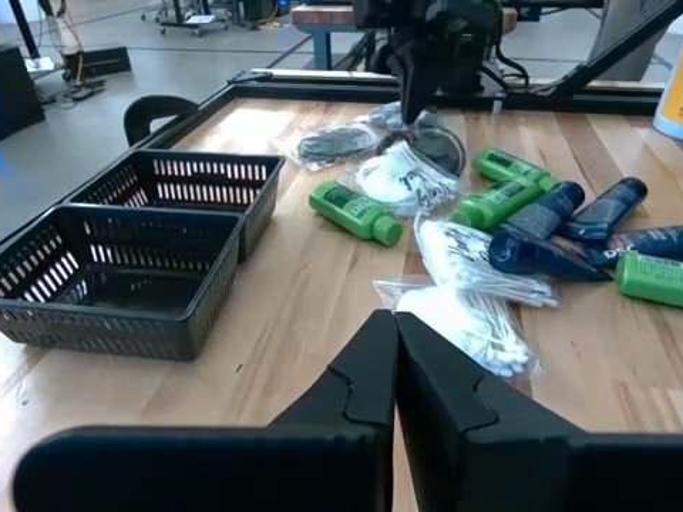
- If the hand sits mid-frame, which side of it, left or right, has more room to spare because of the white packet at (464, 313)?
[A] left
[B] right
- A
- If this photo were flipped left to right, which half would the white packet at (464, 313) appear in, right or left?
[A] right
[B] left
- B
